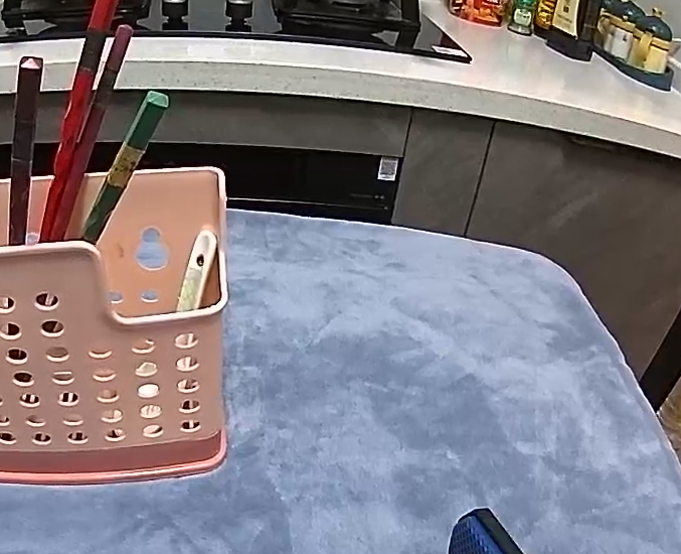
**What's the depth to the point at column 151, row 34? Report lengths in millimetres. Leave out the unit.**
787

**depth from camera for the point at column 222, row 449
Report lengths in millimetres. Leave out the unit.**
319

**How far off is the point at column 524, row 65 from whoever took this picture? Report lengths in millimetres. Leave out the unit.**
929

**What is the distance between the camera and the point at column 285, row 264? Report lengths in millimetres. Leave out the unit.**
474

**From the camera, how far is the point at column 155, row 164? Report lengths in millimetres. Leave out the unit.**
801

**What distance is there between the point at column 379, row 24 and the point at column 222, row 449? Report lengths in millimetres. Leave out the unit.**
784

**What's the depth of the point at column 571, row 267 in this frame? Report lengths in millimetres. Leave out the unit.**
993

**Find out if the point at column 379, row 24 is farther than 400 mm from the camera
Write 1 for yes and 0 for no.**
1

